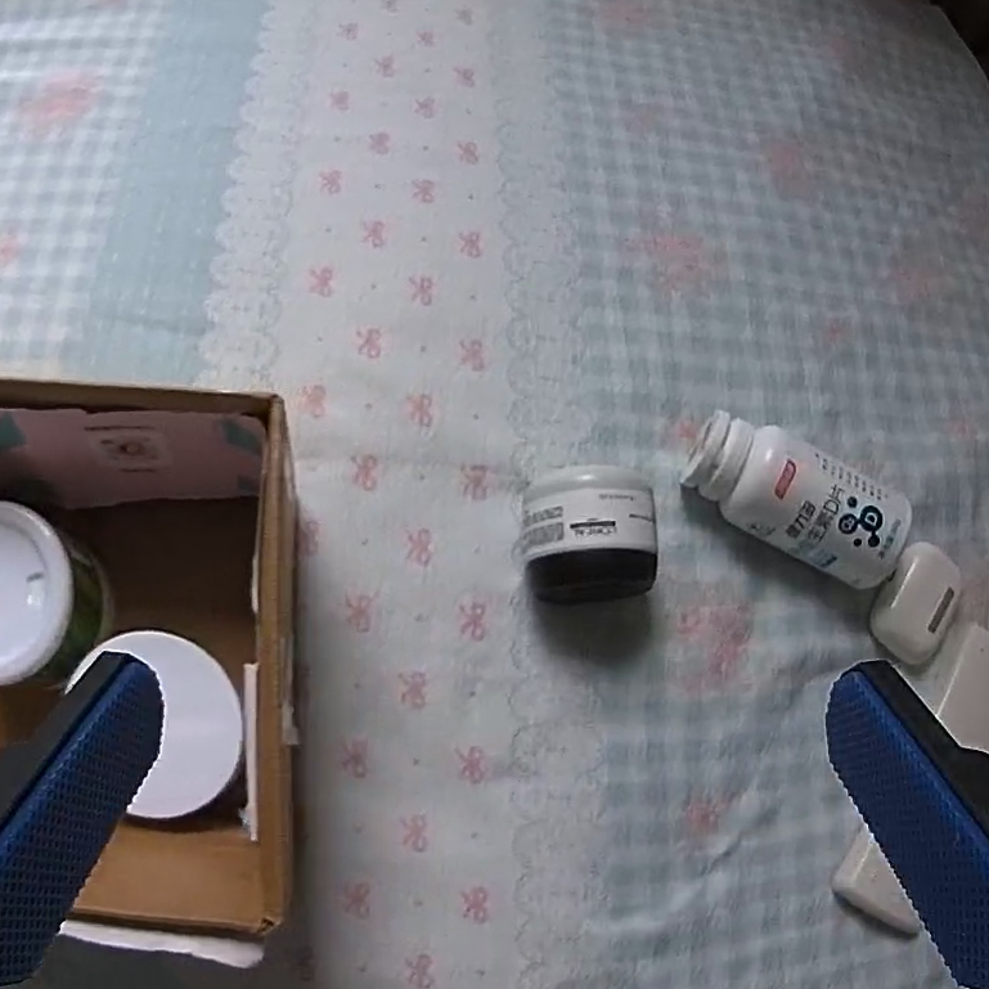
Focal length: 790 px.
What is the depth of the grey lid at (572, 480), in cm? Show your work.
Actual size ~ 4.6 cm
Edge pixels: (530, 483), (645, 475)
Size in the image = sqrt((645 - 530)**2 + (483 - 475)**2) = 115 px
Distance from the camera = focal length * actual size / size in the image = 790 * 4.6 / 115 = 31.6 cm
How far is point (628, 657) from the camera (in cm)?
33.3
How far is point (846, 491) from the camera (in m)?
0.336
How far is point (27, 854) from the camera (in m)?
0.069
